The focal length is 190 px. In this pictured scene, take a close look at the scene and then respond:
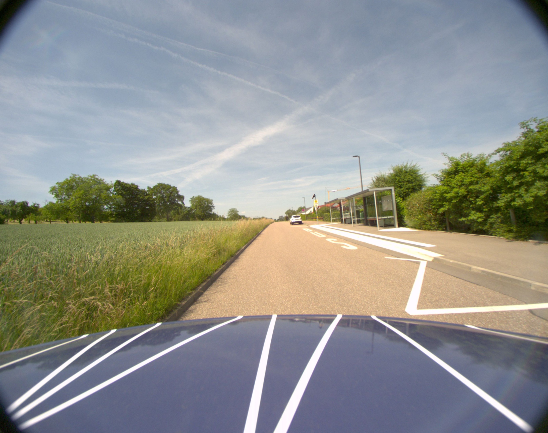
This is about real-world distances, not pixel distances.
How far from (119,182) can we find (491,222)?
72.3m

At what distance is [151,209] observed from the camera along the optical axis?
60.2 meters

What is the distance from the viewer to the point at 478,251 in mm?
5817

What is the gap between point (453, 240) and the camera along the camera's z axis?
764 cm

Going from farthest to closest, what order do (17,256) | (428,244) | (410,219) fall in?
1. (410,219)
2. (428,244)
3. (17,256)

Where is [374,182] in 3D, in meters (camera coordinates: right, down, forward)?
(7.54, -2.74, 14.64)

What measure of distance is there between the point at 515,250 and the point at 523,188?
1.86m

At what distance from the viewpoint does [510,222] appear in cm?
690

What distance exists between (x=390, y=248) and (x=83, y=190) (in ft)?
211

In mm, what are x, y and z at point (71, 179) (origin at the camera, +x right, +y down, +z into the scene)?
(-51564, -9819, 48664)

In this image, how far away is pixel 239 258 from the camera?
8.19m

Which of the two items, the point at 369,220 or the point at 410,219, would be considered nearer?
the point at 410,219

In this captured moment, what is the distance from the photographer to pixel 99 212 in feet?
158

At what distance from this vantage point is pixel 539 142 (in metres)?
5.04

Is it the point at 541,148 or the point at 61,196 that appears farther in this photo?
the point at 61,196

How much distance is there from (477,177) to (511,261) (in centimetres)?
442

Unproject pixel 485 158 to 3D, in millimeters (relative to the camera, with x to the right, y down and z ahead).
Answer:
(9164, -2637, 8386)

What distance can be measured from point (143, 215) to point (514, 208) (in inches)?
2943

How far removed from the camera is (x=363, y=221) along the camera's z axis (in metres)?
18.4

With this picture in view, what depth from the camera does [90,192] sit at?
48.2 metres

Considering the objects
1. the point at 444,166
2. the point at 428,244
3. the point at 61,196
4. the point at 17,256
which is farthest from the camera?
the point at 61,196

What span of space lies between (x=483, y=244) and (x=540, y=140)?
3273 millimetres
